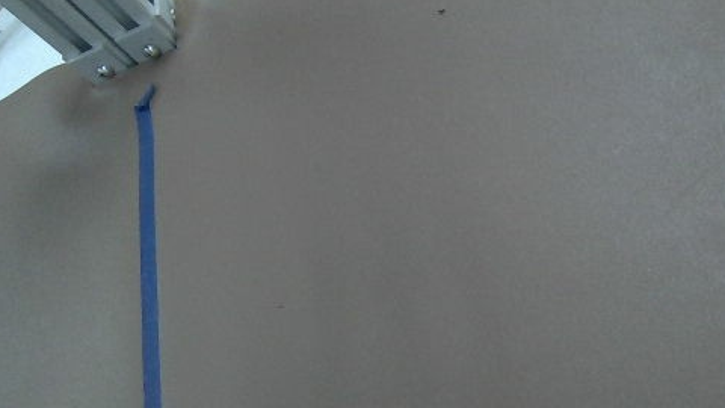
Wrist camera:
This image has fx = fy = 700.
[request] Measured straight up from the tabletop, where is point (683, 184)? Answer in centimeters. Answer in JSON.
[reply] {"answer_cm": 0.0}
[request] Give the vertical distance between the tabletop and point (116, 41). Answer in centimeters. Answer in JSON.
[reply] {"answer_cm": 2.7}
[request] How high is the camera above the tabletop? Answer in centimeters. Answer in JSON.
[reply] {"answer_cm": 27.5}
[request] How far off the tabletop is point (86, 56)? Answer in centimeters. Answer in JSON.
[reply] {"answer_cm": 2.7}
